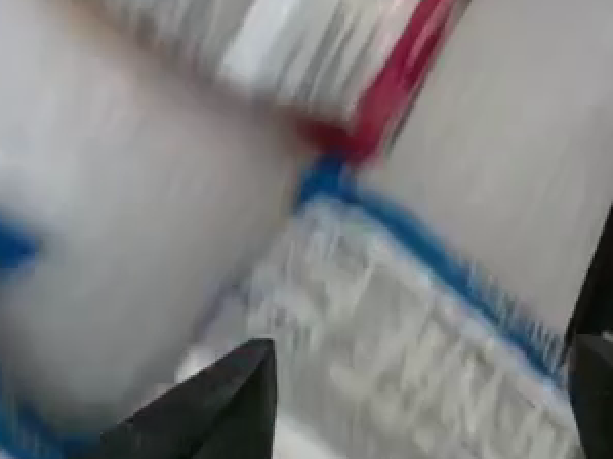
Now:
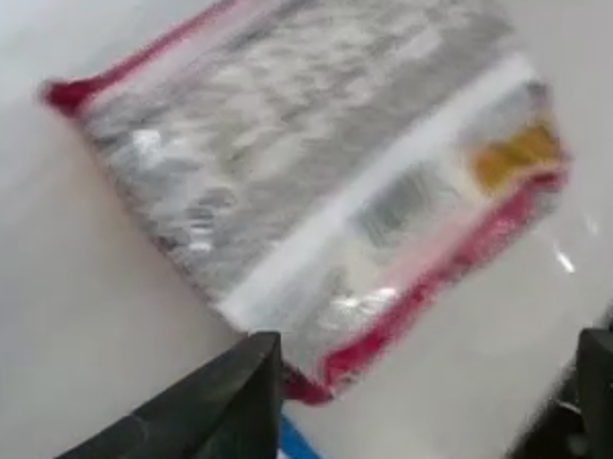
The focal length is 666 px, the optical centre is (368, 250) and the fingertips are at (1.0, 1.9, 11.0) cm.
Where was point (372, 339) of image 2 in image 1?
[405, 71]
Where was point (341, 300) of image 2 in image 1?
[352, 40]
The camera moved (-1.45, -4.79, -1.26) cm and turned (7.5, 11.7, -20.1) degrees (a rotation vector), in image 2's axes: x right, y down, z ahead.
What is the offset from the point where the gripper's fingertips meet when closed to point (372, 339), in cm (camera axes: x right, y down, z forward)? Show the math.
In image 1: (405, 71)
Lens distortion: small
With the camera's turn undone = (405, 71) rotated by (-7.5, -11.7, 20.1) degrees = (315, 160)
Disparity in y = 160 - 339 = -179 px
Pixels from centre = 160 - 250 = -90 px
Depth = (focal length * move down - pixels from centre * move ahead) / disparity = (666 * (-4.79) - (-90) * (-1.26)) / (-179) = (-3190.14 - 113.4) / (-179) = -3303.54 / (-179) = 18.5 cm
Right of the camera = (x - centre x) * depth / focal length = (372 - 368) * 18.5 / 666 = 0.1 cm
Down from the camera = (y - centre y) * depth / focal length = (339 - 250) * 18.5 / 666 = 2.5 cm
From the fingertips = (right, down, depth) - fingertips = (0.1, 2.5, 18.5) - (1.0, 1.9, 11.0) = (-0.9, 0.6, 7.5) cm
If I closed now, would that point be between the fingertips? no
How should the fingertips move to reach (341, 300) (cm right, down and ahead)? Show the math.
In image 1: (352, 40)
Lens distortion: small
With the camera's turn undone = (352, 40) rotated by (-7.5, -11.7, 20.1) degrees = (277, 112)
Disparity in y = 112 - 300 = -188 px
Pixels from centre = 112 - 250 = -138 px
Depth = (focal length * move down - pixels from centre * move ahead) / disparity = (666 * (-4.79) - (-138) * (-1.26)) / (-188) = (-3190.14 - 173.88) / (-188) = -3364.02 / (-188) = 17.9 cm
Right of the camera = (x - centre x) * depth / focal length = (341 - 368) * 17.9 / 666 = -0.7 cm
Down from the camera = (y - centre y) * depth / focal length = (300 - 250) * 17.9 / 666 = 1.3 cm
From the fingertips = (right, down, depth) - fingertips = (-0.7, 1.3, 17.9) - (1.0, 1.9, 11.0) = (-1.7, -0.6, 6.9) cm
If I closed now, would that point be between the fingertips? no
